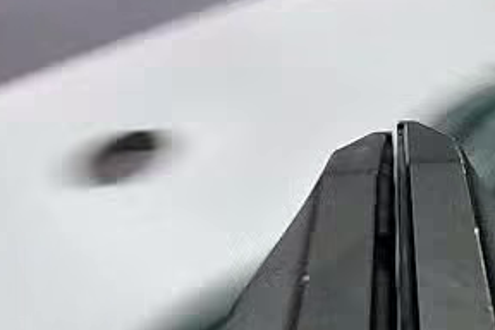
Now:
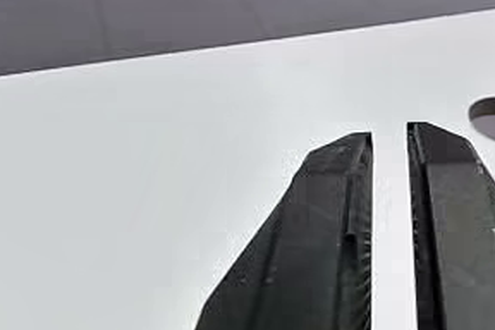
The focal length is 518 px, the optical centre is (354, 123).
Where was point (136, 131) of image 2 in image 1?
out of view
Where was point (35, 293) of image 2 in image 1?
out of view
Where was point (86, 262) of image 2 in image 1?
out of view
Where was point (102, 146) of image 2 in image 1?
out of view
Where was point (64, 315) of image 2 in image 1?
out of view
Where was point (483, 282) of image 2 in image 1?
on the gripper
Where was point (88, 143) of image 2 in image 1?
out of view
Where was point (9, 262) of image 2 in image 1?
out of view
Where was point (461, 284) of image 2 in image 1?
on the gripper
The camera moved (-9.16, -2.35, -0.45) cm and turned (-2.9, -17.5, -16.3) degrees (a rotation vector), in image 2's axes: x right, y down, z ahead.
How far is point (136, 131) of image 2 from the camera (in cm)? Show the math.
In image 1: out of view, so can't triangulate
Estimated depth ≈ 32.1 cm
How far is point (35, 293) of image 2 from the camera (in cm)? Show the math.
In image 1: out of view, so can't triangulate
Estimated depth ≈ 23.8 cm
